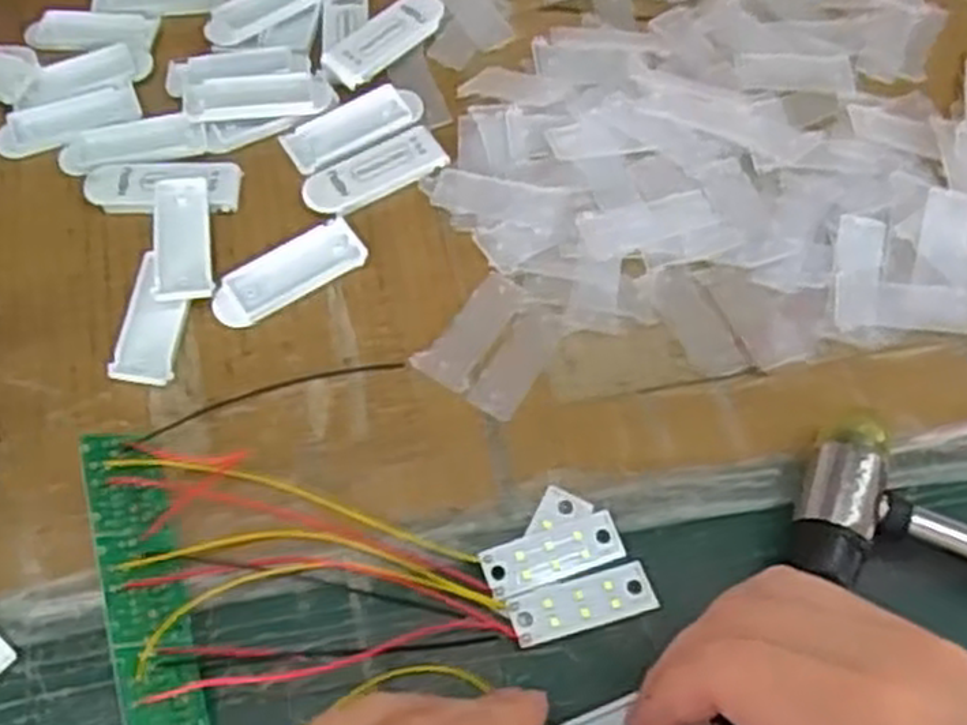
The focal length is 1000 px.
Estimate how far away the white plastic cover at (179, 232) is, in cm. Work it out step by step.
Endpoints: (178, 178), (186, 300)
Actual size ≈ 4.5 cm
Size in pixels = √((186 − 178)² + (300 − 178)²) = 122 px
Distance = focal length × actual size ÷ size in pixels = 1000 × 4.5 ÷ 122 = 36.9 cm
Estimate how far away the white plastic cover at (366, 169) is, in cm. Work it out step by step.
Endpoints: (306, 205), (439, 143)
Actual size ≈ 5.7 cm
Size in pixels = √((439 − 306)² + (205 − 143)²) = 147 px
Distance = focal length × actual size ÷ size in pixels = 1000 × 5.7 ÷ 147 = 38.8 cm
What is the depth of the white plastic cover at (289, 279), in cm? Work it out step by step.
Endpoints: (213, 314), (358, 236)
Actual size ≈ 6.0 cm
Size in pixels = √((358 − 213)² + (314 − 236)²) = 165 px
Distance = focal length × actual size ÷ size in pixels = 1000 × 6.0 ÷ 165 = 36.4 cm
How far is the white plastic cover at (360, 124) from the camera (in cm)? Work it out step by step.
Endpoints: (289, 158), (418, 96)
Actual size ≈ 5.6 cm
Size in pixels = √((418 − 289)² + (158 − 96)²) = 143 px
Distance = focal length × actual size ÷ size in pixels = 1000 × 5.6 ÷ 143 = 39.2 cm
